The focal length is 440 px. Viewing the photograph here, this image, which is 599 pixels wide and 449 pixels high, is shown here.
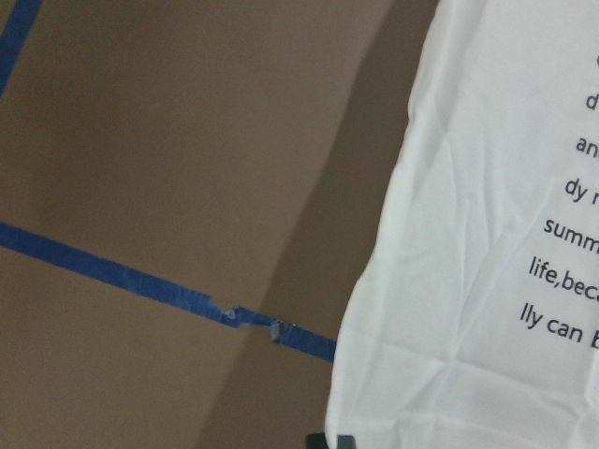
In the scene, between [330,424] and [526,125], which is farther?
[526,125]

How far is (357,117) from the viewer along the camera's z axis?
210 mm

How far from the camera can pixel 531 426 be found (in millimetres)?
216

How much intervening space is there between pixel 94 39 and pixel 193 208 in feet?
0.286

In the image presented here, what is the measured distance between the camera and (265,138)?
0.204 m

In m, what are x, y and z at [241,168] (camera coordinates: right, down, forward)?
(-0.027, -0.027, 0.202)

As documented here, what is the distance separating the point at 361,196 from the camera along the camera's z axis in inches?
8.23

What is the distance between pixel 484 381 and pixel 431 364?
3.1 cm

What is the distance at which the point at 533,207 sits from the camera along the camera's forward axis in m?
0.216

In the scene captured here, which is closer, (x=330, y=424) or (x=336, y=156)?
(x=330, y=424)

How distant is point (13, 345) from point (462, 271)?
206 mm

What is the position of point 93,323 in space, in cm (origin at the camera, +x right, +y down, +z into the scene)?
(-9.1, 4.3, 19.2)

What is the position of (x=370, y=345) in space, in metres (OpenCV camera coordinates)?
(0.031, 0.053, 0.194)

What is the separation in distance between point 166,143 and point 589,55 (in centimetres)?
21.6

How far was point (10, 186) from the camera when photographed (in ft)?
0.619

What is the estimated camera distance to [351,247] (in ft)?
0.683

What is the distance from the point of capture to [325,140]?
20.7cm

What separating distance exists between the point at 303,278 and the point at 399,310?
0.152 ft

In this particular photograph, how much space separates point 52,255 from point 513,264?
0.705ft

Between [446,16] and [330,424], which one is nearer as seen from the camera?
[330,424]

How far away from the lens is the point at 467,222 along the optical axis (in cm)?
21.1
